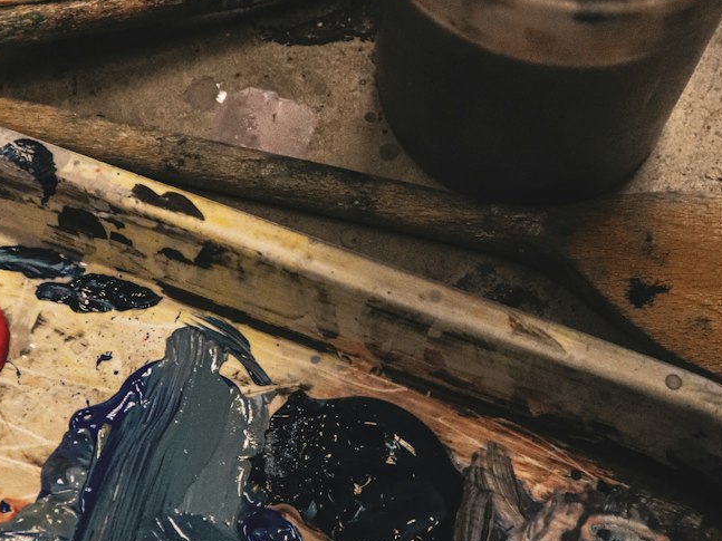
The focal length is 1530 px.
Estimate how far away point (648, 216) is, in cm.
28.6
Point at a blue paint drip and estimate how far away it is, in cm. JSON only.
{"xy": [39, 268], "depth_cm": 30.1}
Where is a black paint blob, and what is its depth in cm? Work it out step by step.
Position in the image: (361, 474)
Opposite edges: (267, 435), (454, 512)
Span in pixels = sqrt((454 - 267)**2 + (512 - 435)**2) = 202 px
True span ~ 3.8 cm
Distance = focal length * true span / span in pixels = 1530 * 3.8 / 202 = 28.8 cm
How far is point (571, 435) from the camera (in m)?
0.282
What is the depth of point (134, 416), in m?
0.289
